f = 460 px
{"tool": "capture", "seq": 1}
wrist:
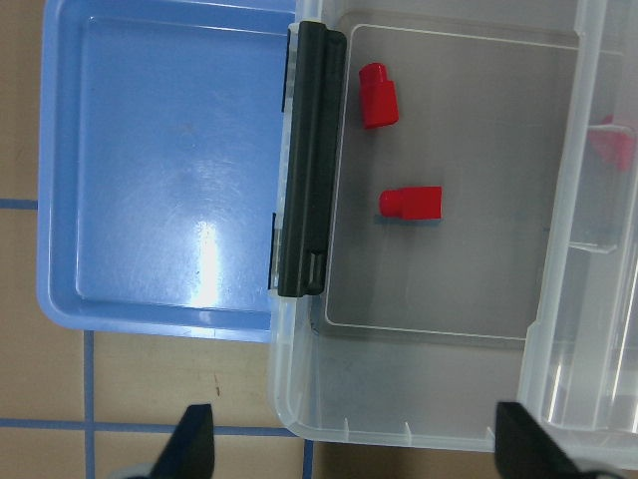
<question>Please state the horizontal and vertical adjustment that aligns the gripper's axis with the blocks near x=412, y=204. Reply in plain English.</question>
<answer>Move the gripper 7.4 centimeters right and 6.3 centimeters up.</answer>
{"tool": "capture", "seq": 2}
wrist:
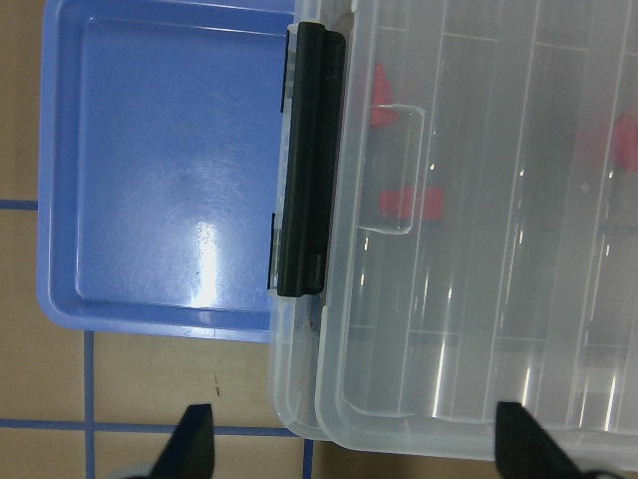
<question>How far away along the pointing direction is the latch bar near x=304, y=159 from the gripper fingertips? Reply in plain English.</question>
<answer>I'd say 15.1 centimeters.</answer>
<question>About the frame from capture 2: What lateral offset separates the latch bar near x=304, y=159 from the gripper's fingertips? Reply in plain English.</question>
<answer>Close to 2.4 centimeters left.</answer>
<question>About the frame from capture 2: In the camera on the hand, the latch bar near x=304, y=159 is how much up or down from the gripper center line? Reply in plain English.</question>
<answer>9.5 centimeters up.</answer>
